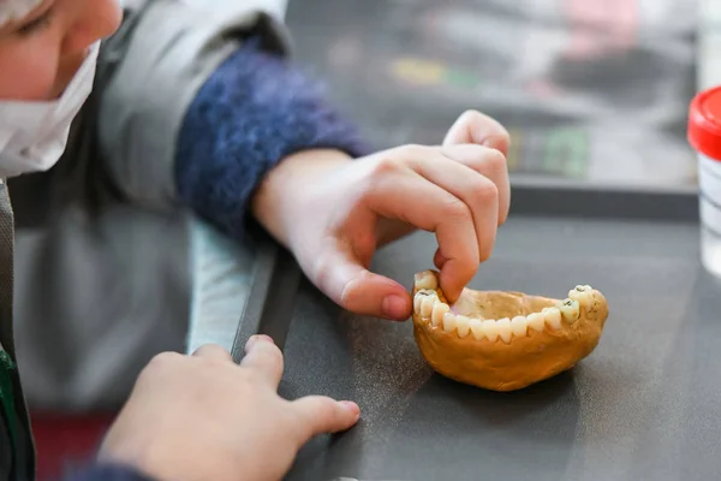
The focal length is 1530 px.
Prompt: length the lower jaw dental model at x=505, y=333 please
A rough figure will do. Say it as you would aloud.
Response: seven centimetres

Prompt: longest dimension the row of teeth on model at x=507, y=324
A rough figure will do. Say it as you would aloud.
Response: six centimetres

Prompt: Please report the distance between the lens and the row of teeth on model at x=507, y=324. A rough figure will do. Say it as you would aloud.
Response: fifty-seven centimetres

